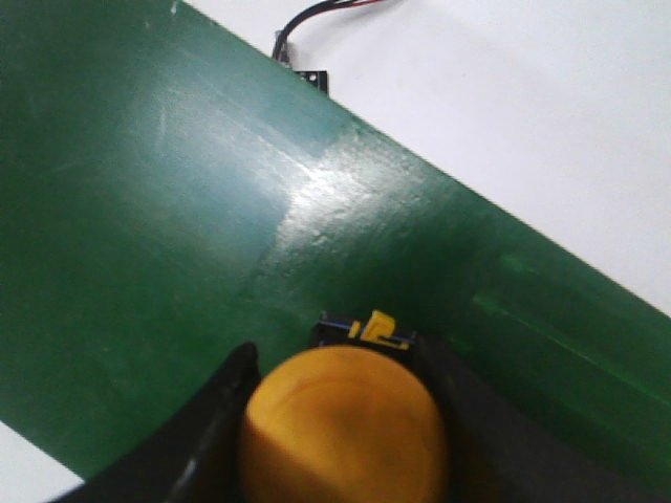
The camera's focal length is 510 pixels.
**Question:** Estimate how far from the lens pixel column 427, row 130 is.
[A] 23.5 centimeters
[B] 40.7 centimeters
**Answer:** [A] 23.5 centimeters

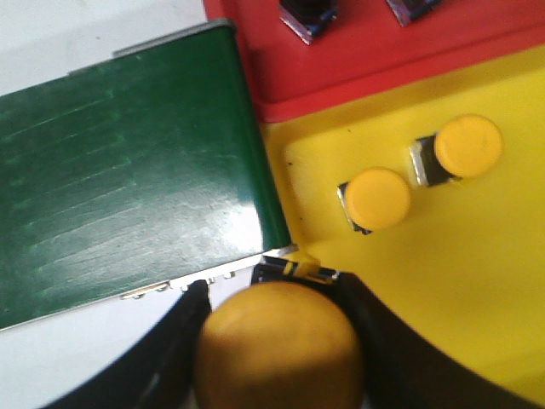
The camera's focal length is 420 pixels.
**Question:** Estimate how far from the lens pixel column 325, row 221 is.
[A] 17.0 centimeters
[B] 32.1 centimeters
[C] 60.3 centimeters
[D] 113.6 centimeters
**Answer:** [B] 32.1 centimeters

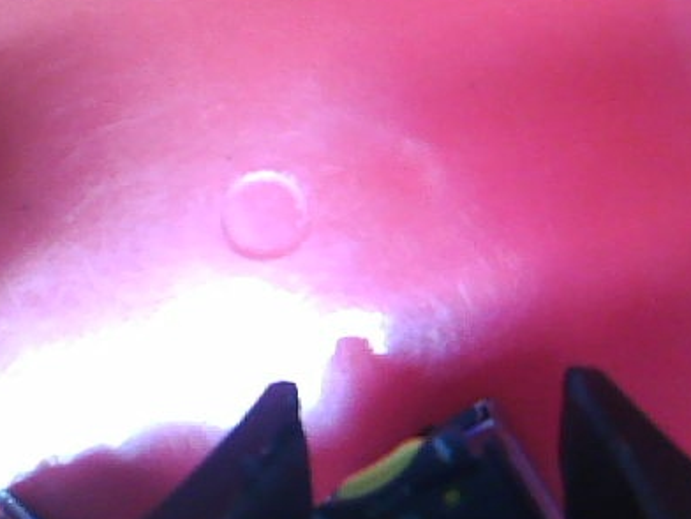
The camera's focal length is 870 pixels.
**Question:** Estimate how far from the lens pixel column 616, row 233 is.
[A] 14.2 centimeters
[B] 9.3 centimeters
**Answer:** [A] 14.2 centimeters

